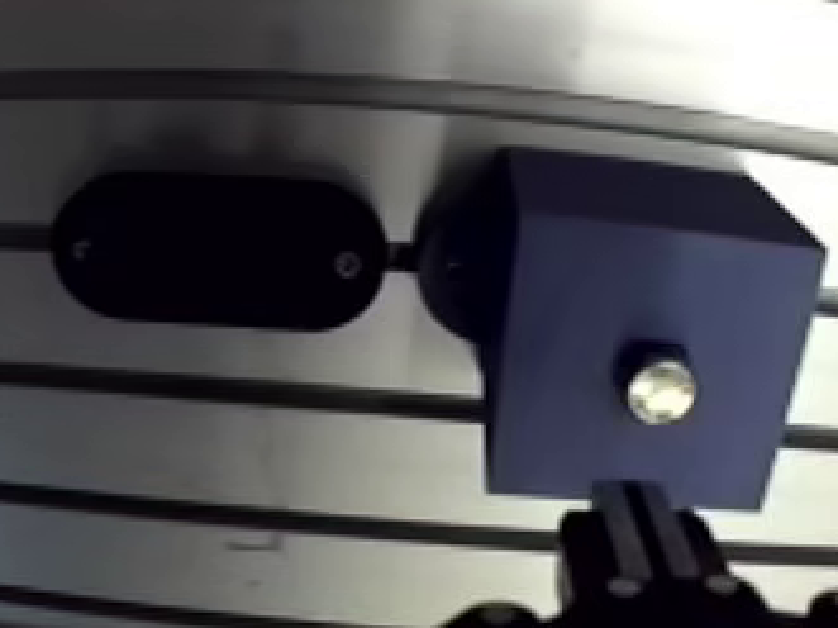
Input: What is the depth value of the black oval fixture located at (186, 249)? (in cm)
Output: 27.7
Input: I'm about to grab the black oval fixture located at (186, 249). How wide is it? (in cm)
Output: 4.6
